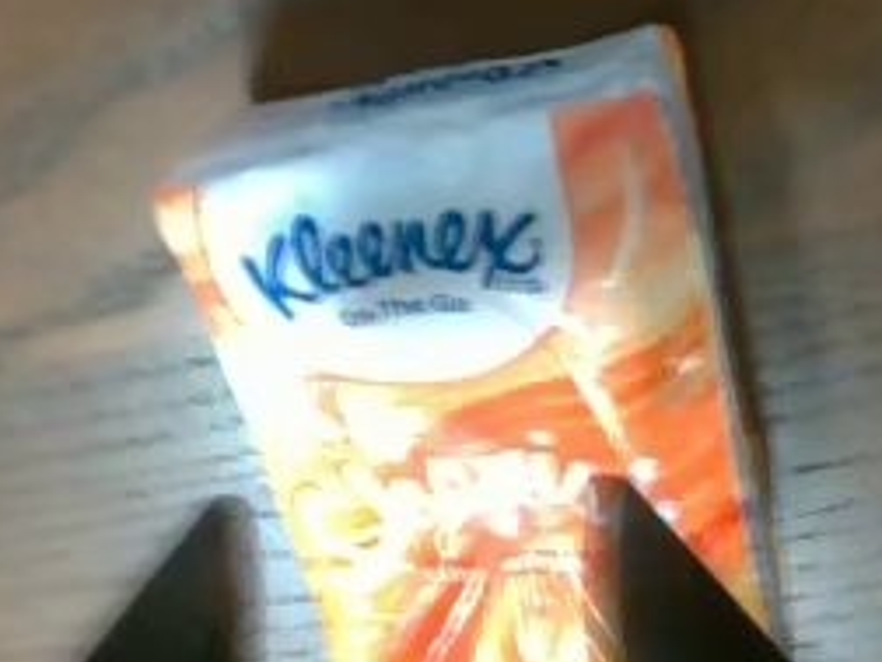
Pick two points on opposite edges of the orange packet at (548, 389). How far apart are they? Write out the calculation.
True size ≈ 4.9 cm
Opposite edges: (259, 447), (726, 355)
Size in pixels = √((726 − 259)² + (447 − 355)²) = 476 px
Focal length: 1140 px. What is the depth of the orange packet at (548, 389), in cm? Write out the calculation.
Distance = focal length × true size ÷ size in pixels = 1140 × 4.9 ÷ 476 = 11.7 cm
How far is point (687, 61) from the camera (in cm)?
12.7
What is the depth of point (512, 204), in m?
0.105
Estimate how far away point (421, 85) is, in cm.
11.9
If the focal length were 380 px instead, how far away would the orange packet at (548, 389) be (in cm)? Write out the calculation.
Distance = focal length × true size ÷ size in pixels = 380 × 4.9 ÷ 476 = 3.9 cm
